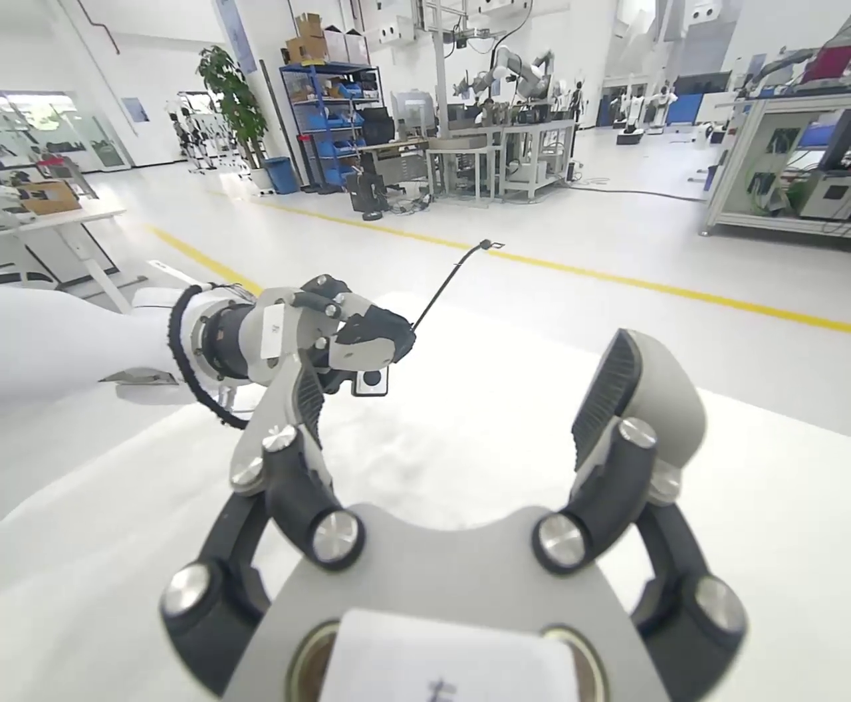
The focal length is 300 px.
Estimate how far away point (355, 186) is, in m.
3.66
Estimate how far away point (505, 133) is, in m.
3.49
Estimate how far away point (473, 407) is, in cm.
39.0
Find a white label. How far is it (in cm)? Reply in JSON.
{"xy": [385, 657], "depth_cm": 4.2}
